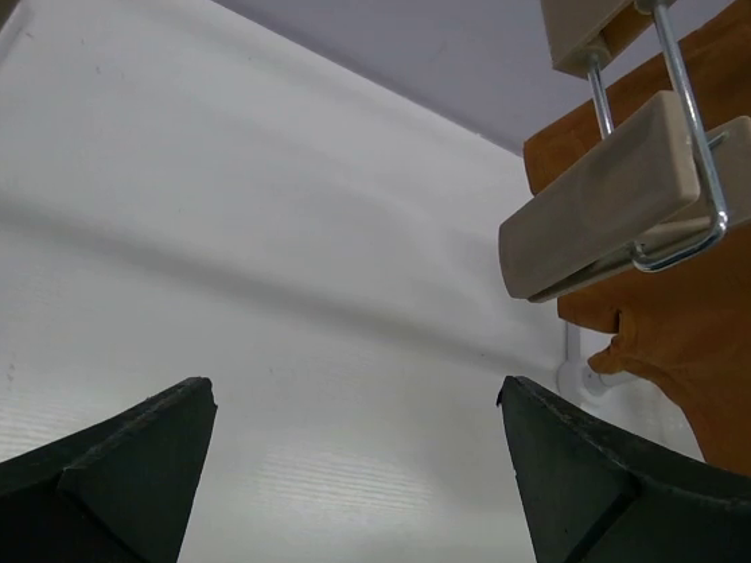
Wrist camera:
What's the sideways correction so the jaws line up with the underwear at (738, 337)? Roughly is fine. 26 centimeters to the right
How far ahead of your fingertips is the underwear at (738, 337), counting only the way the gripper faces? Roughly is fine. Approximately 15 centimeters
